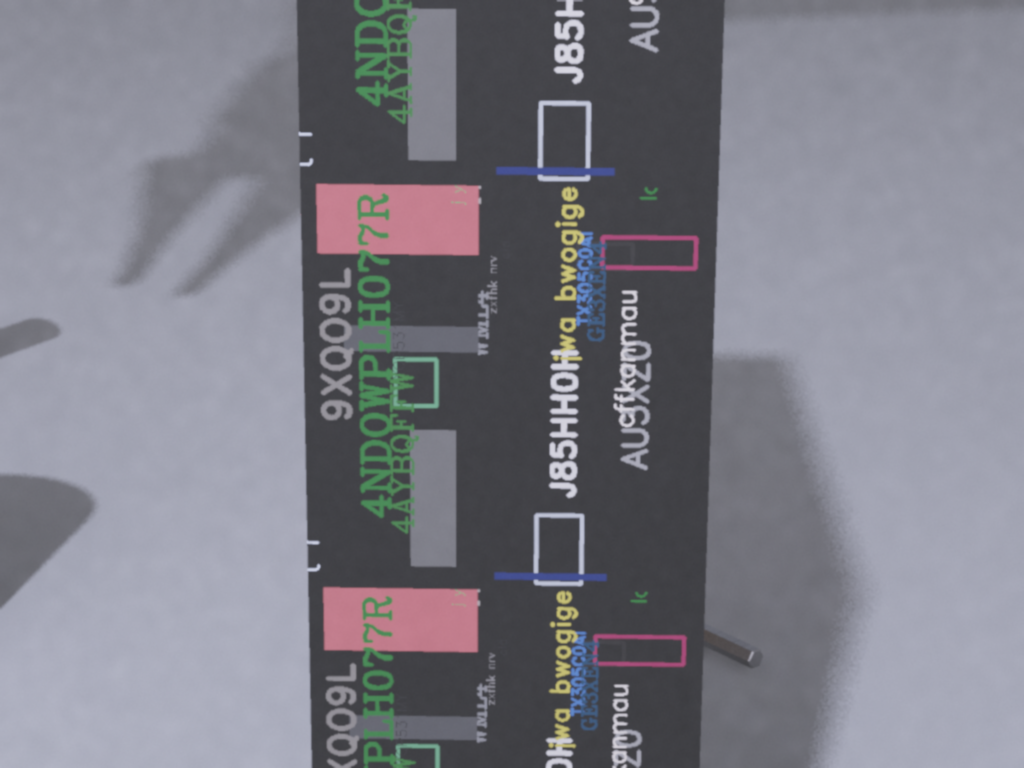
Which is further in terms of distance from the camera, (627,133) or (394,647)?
(394,647)

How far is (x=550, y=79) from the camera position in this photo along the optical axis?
30.8 cm

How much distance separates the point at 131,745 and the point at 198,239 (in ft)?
1.738

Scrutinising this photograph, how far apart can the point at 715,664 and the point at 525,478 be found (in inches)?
12.47

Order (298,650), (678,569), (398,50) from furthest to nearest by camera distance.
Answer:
(298,650) > (678,569) > (398,50)

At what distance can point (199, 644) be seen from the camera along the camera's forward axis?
0.641m

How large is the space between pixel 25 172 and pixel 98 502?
0.512 meters

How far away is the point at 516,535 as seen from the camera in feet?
1.070

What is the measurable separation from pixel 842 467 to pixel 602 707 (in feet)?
1.515

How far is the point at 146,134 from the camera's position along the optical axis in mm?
1323

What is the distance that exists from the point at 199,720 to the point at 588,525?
29.1cm

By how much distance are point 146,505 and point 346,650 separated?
16.67 inches

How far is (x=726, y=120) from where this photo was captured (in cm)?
137.5

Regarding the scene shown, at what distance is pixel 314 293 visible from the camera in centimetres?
31.7

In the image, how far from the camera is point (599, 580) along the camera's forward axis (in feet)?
1.076

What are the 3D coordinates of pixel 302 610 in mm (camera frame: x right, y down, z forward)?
(-58, 63, 664)

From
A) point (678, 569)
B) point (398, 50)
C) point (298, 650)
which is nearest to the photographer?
point (398, 50)

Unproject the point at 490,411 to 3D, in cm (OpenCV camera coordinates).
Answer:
(-0.3, 0.4, 32.1)

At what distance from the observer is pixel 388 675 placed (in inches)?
13.10

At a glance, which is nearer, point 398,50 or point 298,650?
point 398,50

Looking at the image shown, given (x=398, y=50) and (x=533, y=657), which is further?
(x=533, y=657)

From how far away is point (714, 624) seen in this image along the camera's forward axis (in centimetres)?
65.6

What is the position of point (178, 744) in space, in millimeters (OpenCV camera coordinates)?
(-82, 88, 582)
